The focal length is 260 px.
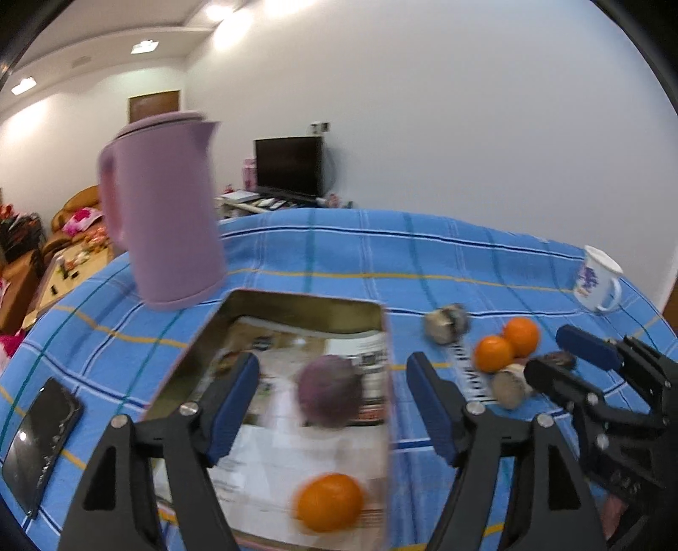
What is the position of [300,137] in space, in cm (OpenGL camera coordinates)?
(-22.7, 109.0, -160.8)

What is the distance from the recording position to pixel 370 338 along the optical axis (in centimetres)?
23.9

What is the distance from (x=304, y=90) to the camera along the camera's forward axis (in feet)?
5.085

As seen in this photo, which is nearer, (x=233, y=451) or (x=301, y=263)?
(x=233, y=451)

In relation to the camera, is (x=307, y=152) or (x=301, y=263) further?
(x=307, y=152)

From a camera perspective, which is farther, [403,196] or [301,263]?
[403,196]

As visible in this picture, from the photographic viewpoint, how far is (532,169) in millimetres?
898

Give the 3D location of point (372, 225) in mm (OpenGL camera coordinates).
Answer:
(64, 101, -396)

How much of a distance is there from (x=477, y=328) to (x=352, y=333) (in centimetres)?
15.0

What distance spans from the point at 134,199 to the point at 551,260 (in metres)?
0.673

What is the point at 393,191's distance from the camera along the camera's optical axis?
4.930 feet

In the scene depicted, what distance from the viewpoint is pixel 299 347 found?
0.783 ft

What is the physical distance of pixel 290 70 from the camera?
1.534 m

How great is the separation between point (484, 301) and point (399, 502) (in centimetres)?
27.6

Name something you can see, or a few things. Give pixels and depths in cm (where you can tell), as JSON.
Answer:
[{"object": "blue checked cloth", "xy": [424, 263], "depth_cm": 37.1}, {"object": "dark phone", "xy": [40, 437]}, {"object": "purple round fruit", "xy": [329, 392], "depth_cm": 14.9}, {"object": "orange", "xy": [329, 502], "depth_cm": 10.0}, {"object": "pink kettle", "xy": [163, 212], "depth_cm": 22.8}, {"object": "white mug", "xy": [598, 276]}]

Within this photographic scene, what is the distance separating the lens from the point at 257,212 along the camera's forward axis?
1845 millimetres

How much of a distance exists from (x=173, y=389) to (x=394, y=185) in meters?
1.592

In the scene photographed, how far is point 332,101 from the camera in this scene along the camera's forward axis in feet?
4.813
